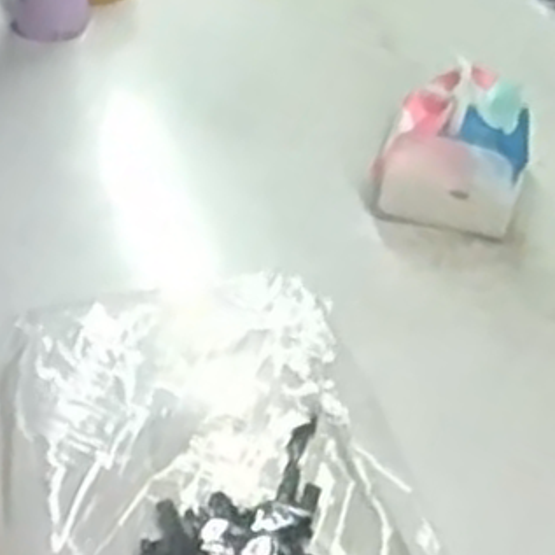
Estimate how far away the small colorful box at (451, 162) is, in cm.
89.7
